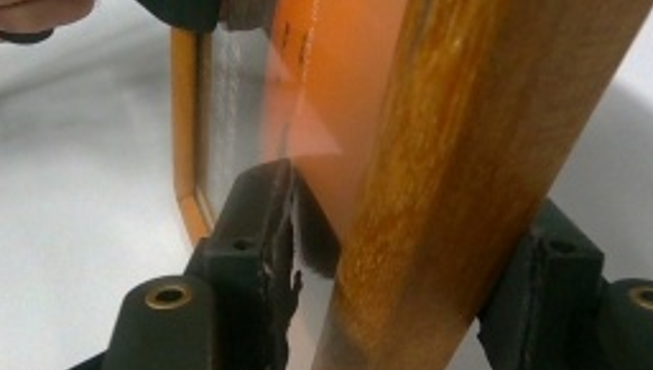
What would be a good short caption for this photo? Wooden frame between dark gripper jaws
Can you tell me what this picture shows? A wooden-framed object with a clear, glass-like pane sits tilted between the dark jaws of a gripper, with orange showing at the pane and a plain whitish surface around it.
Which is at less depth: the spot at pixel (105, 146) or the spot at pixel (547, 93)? spot at pixel (547, 93)
